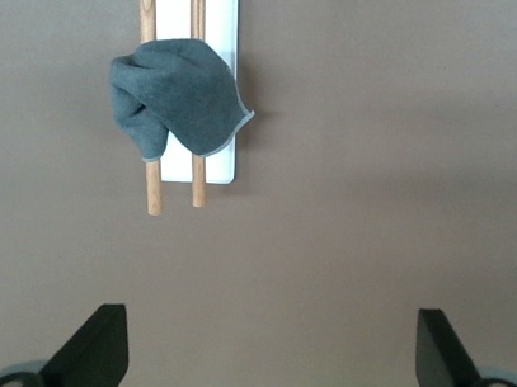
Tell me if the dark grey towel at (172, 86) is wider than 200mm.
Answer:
Nope
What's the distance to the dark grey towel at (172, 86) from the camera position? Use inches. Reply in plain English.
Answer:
In camera coordinates, the dark grey towel at (172, 86) has a depth of 17in.
